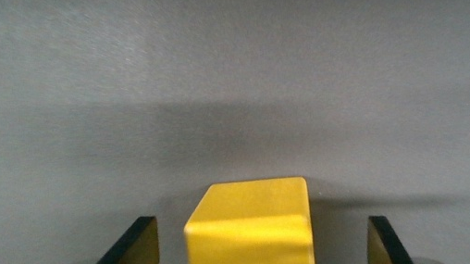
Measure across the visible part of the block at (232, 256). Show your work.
Physical size ~ 4.6 cm
Edge pixels: (189, 260), (313, 249)
Size in pixels = sqrt((313 - 189)**2 + (260 - 249)**2) = 124 px
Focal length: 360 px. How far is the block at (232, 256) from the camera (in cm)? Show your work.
Distance = focal length * physical size / size in pixels = 360 * 4.6 / 124 = 13.4 cm
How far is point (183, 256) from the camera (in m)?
0.189
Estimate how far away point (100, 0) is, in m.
0.178
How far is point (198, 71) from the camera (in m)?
0.180
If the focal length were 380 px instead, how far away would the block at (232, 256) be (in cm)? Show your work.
Distance = focal length * physical size / size in pixels = 380 * 4.6 / 124 = 14.1 cm
